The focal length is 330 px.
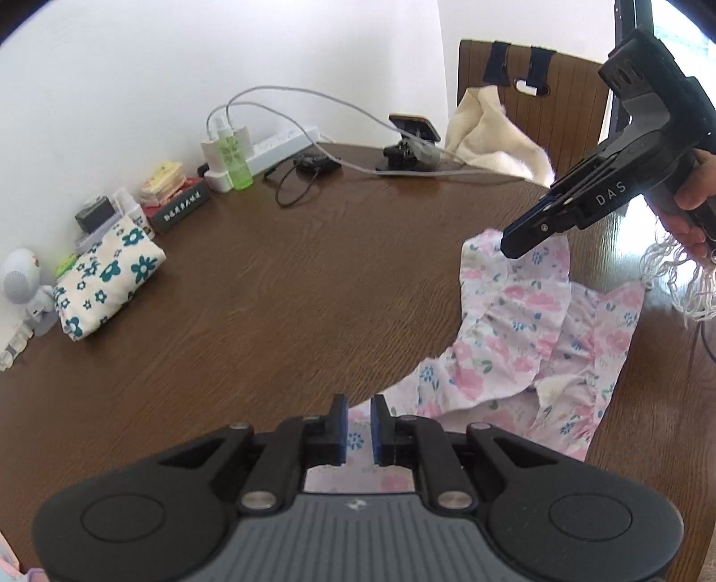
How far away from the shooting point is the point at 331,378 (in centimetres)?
21.8

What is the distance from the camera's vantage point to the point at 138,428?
0.692 feet

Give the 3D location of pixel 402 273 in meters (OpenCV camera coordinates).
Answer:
(0.036, -0.042, 0.274)

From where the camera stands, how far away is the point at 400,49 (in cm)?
69.8

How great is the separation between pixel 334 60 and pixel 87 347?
2.424 ft

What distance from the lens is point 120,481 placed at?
53mm

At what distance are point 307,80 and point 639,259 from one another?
68.7 cm

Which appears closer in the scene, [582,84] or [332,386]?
[332,386]

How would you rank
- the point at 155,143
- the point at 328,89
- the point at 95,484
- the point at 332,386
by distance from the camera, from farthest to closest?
1. the point at 328,89
2. the point at 155,143
3. the point at 332,386
4. the point at 95,484

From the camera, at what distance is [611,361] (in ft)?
0.57

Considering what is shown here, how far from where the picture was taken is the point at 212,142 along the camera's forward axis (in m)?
0.41

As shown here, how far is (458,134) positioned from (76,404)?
0.85 metres

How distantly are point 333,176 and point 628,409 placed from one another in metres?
0.42

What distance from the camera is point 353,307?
0.844 ft

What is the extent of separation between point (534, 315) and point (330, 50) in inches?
28.82

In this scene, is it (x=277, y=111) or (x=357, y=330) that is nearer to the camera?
(x=357, y=330)

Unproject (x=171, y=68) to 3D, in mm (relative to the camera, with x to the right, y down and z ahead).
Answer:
(-309, -422, 362)

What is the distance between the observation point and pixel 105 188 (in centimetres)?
38.6

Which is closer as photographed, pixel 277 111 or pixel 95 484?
pixel 95 484

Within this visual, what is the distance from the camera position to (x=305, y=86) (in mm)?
574

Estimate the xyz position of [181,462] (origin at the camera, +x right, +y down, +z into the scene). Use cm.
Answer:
(-4.7, 3.7, 7.4)

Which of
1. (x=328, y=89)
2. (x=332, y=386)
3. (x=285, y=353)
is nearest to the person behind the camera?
(x=332, y=386)

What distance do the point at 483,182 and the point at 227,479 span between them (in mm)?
403
